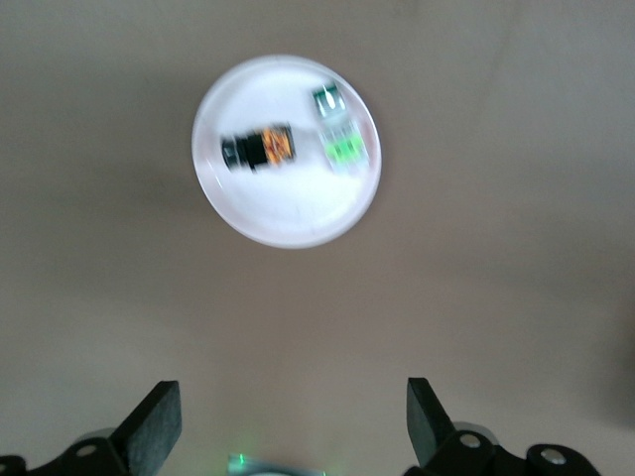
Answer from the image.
If the gripper were to line up with the orange switch, would it shift left or right? Reply in plain English.
Answer: The orange switch? left.
What's the offset between my fingertips and the small pink plate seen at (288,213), per axis of my own frame? Reply in plain English.
Answer: The move is 2.5 cm left, 7.1 cm up and 26.0 cm forward.
What is the distance between the camera and the orange switch? Reply in plain English.
Answer: The camera is 35.7 cm from the orange switch.
